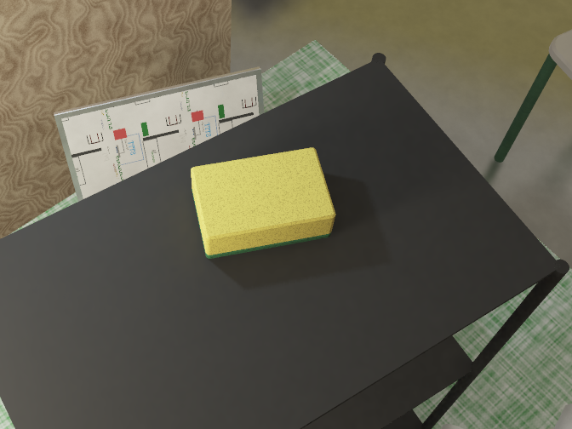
I need the actual distance from the sponge located at (x=261, y=203) to point (x=232, y=125), not the on-screen one. Answer in meters. -> 0.64 m
Can you tell if point (x=265, y=37) is closer to the camera than the sponge located at (x=261, y=203)? Return a boolean. -> false
In three-dimensional space, how far apart are point (x=67, y=145) and point (x=341, y=413)? Answer in meters. -> 0.60 m
Please tell me the depth of point (x=53, y=54) as seen from the camera. Answer in meters. -> 1.48 m
Compared with point (x=67, y=145), is point (x=341, y=413) closer to the camera? Return a boolean. -> true
Could you estimate how far point (x=232, y=125) is from the camera? Answer in meters. -> 1.30 m
delta depth point (x=128, y=138) vs point (x=325, y=201)? Answer in meters. -> 0.56 m
